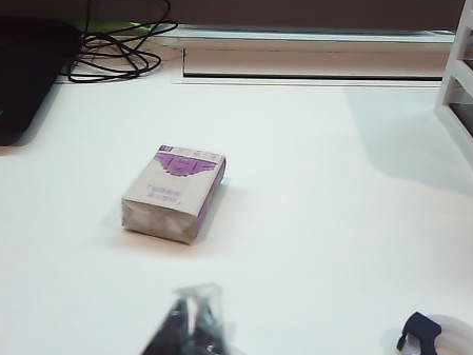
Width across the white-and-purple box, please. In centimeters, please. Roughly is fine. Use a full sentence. The breadth of the white-and-purple box is about 6 centimeters.
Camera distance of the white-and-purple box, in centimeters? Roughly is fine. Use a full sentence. By my estimate, the white-and-purple box is 33 centimeters from the camera.
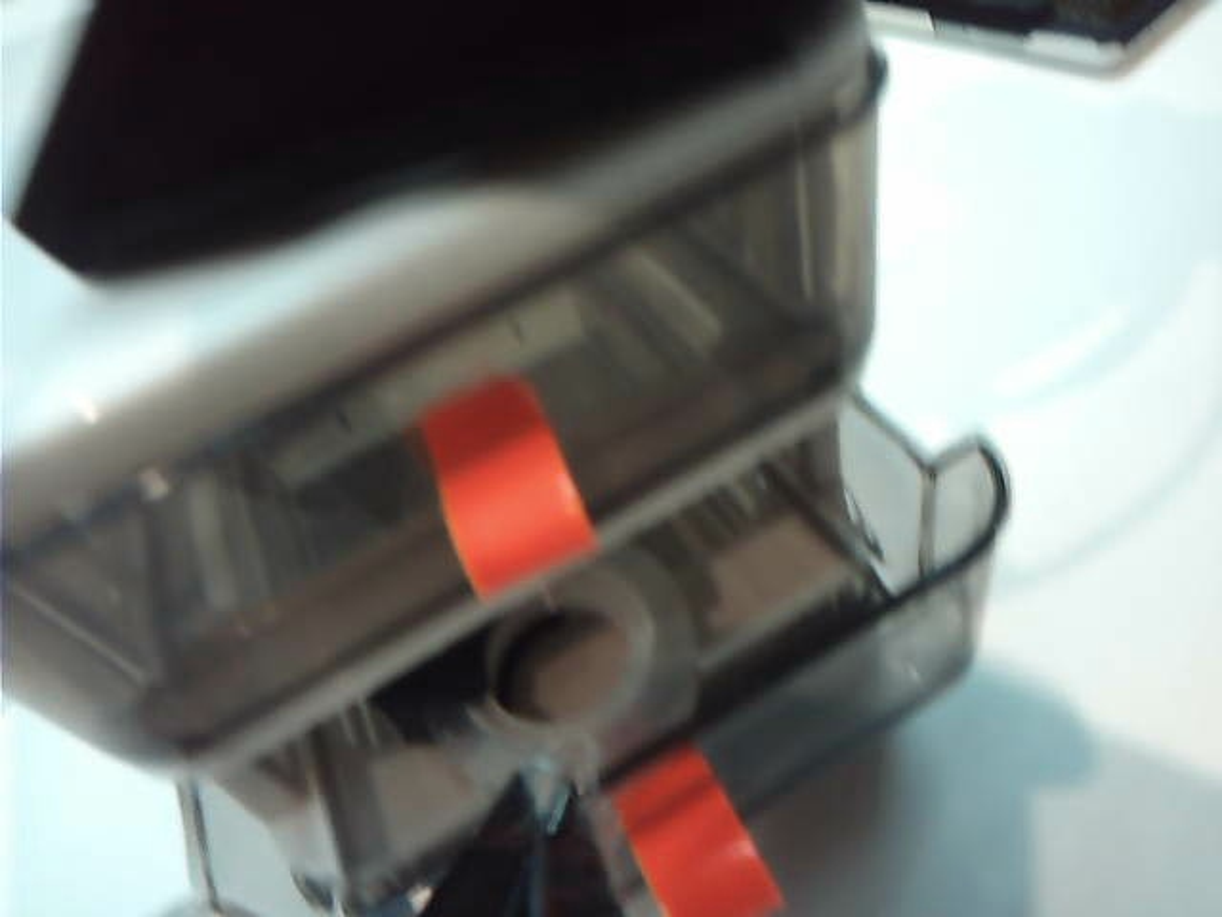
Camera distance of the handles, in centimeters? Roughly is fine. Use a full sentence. By my estimate, the handles are 11 centimeters from the camera.
